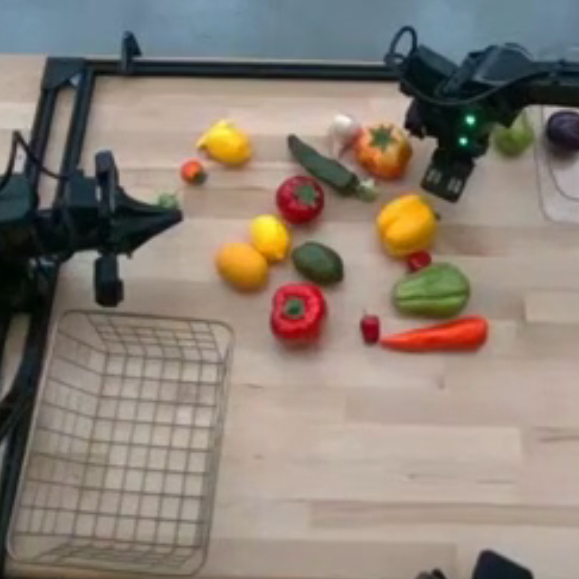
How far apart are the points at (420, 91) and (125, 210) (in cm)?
39.0
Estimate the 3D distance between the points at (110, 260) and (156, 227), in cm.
7.1
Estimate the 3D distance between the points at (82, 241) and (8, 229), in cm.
8.5
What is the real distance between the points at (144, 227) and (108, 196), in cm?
6.2
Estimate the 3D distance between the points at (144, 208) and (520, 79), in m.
0.463
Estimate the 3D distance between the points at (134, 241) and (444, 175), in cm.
40.8
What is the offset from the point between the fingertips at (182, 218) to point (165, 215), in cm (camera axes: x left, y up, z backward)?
1.8, 0.3, 0.9
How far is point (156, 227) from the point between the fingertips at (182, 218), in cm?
3.5
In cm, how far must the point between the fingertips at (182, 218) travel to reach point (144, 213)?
4.5
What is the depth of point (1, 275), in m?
0.914
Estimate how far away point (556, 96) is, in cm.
81.9
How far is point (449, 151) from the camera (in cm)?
104.2
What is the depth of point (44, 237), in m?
0.868
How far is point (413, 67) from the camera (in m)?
0.946
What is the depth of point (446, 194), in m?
1.010
